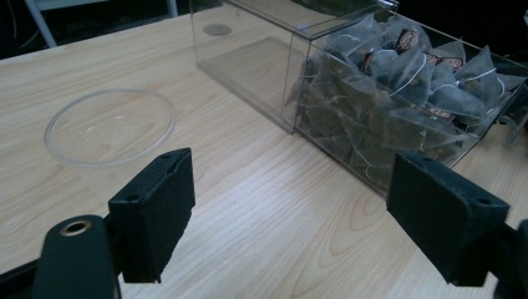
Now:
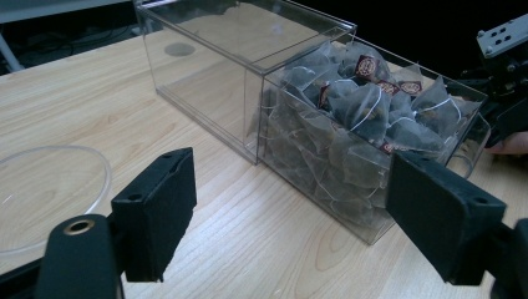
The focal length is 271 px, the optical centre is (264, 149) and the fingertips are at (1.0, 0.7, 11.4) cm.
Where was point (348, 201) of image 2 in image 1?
[384, 166]
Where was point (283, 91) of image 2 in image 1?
[328, 56]
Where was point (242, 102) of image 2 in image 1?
[283, 74]
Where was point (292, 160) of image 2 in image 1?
[329, 127]
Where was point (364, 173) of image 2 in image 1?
[404, 135]
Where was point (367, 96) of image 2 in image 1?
[411, 62]
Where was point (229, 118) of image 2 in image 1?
[267, 92]
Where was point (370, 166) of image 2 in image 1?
[412, 127]
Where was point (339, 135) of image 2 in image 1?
[381, 98]
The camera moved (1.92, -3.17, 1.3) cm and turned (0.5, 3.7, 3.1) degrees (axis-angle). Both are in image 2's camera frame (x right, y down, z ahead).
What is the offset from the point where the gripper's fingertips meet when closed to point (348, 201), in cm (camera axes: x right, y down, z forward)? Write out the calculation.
Match in image 1: (384, 166)
Lens distortion: small
With the camera's turn undone = (384, 166) rotated by (-0.5, -3.7, -3.1) degrees = (364, 162)
Shift in y = 162 - 201 = -39 px
Pixels from centre = 162 - 149 = 13 px
Depth = (focal length * move down - pixels from centre * move ahead) / shift = (271 * (-3.17) - 13 * 1.3) / (-39) = (-859.07 - 16.9) / (-39) = -875.97 / (-39) = 22.5 cm
Right of the camera = (x - centre x) * depth / focal length = (348 - 264) * 22.5 / 271 = 7.0 cm
Down from the camera = (y - centre y) * depth / focal length = (201 - 149) * 22.5 / 271 = 4.3 cm
From the fingertips = (right, down, depth) - fingertips = (7.0, 4.3, 22.5) - (1.0, 0.7, 11.4) = (6.0, 3.6, 11.1) cm
Between the fingers? no
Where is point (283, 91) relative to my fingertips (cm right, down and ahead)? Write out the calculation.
Match in image 1: (328, 56)
Lens distortion: small
With the camera's turn undone = (328, 56) rotated by (-0.5, -3.7, -3.1) degrees = (305, 57)
Shift in y = 57 - 91 = -34 px
Pixels from centre = 57 - 149 = -92 px
Depth = (focal length * move down - pixels from centre * move ahead) / shift = (271 * (-3.17) - (-92) * 1.3) / (-34) = (-859.07 - (-119.6)) / (-34) = -739.47 / (-34) = 21.7 cm
Right of the camera = (x - centre x) * depth / focal length = (283 - 264) * 21.7 / 271 = 1.5 cm
Down from the camera = (y - centre y) * depth / focal length = (91 - 149) * 21.7 / 271 = -4.6 cm
From the fingertips = (right, down, depth) - fingertips = (1.5, -4.6, 21.7) - (1.0, 0.7, 11.4) = (0.5, -5.3, 10.3) cm
Between the fingers? no
